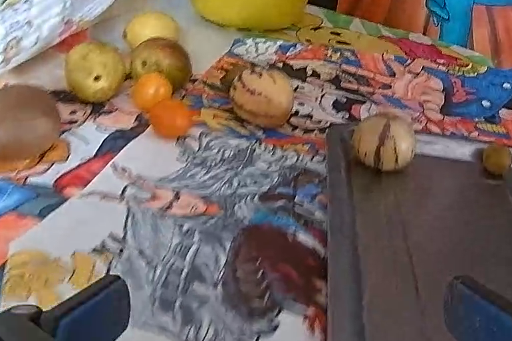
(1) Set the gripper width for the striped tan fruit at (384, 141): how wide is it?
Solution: 4.9cm or so.
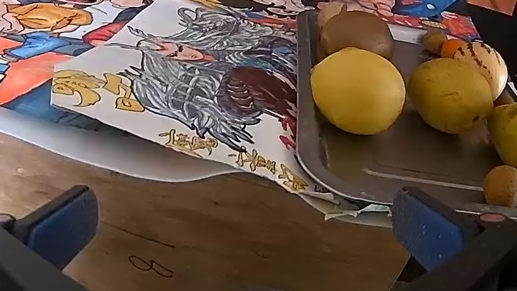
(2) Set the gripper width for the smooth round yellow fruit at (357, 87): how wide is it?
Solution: 6.0cm or so.
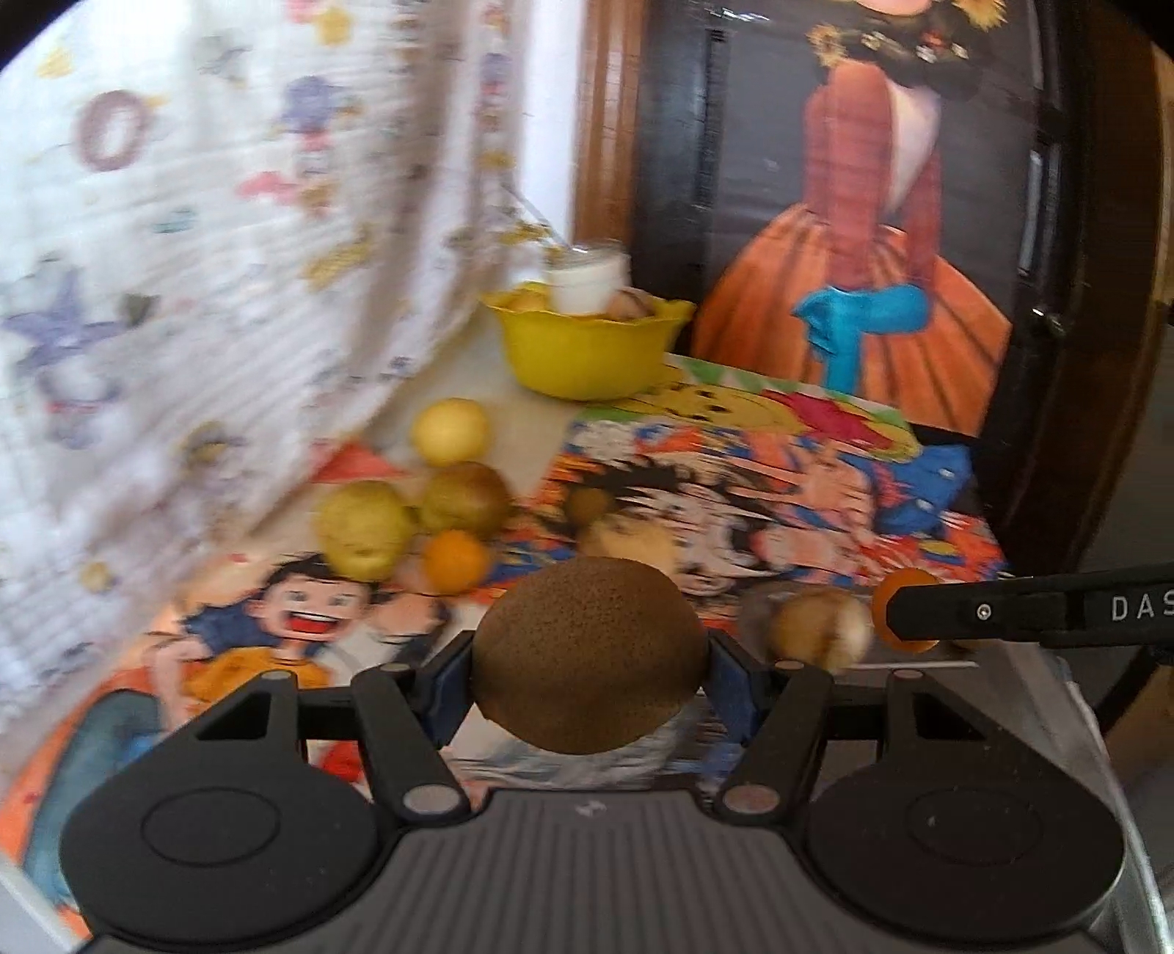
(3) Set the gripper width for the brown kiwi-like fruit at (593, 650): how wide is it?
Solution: 5.6cm or so.
